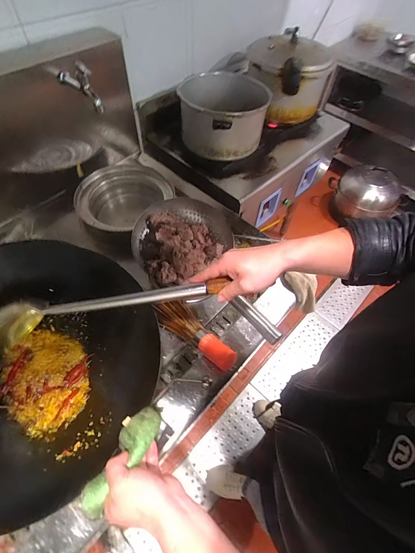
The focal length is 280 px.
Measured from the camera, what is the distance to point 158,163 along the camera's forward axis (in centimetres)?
109.9

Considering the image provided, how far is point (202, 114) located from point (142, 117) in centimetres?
34.9

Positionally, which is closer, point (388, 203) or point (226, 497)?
point (226, 497)

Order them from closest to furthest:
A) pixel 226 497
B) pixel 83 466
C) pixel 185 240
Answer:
pixel 83 466, pixel 185 240, pixel 226 497

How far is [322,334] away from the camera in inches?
65.59

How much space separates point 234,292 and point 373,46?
8.454 ft

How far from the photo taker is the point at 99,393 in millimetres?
542

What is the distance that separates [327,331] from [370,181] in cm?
123.5

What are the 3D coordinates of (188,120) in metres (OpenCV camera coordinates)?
(-0.066, -0.544, 0.985)

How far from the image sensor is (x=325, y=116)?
1361 mm

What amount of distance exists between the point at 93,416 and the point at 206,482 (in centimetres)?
96.9

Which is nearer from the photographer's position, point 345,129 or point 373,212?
point 345,129

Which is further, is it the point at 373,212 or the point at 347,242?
the point at 373,212

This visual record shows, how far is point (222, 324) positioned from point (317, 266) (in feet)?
1.33

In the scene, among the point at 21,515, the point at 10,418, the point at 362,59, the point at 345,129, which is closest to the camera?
the point at 21,515

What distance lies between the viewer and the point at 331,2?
2.00 m

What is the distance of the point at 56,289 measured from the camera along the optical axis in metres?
0.61

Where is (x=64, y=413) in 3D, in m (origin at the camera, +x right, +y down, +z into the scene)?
(-0.265, 0.254, 0.527)

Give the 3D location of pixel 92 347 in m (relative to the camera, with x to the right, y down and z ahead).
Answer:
(-0.241, 0.149, 0.596)

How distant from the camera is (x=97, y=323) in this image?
611 millimetres

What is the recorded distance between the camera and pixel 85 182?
932 mm

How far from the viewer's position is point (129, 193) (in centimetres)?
102.4

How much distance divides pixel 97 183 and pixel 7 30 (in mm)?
417
